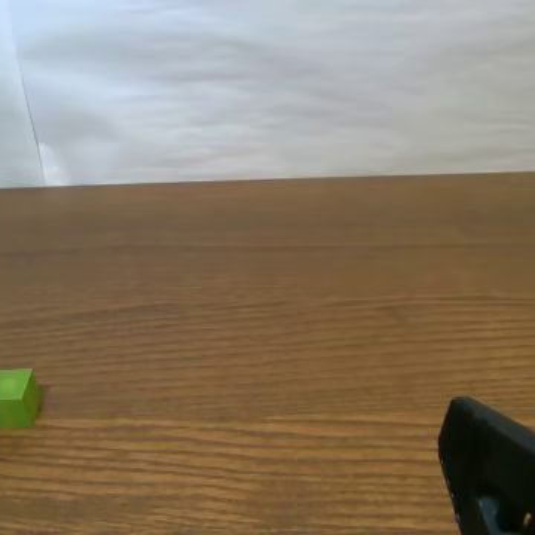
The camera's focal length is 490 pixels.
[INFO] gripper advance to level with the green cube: 0.160 m.
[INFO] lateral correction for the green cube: Left 0.123 m.
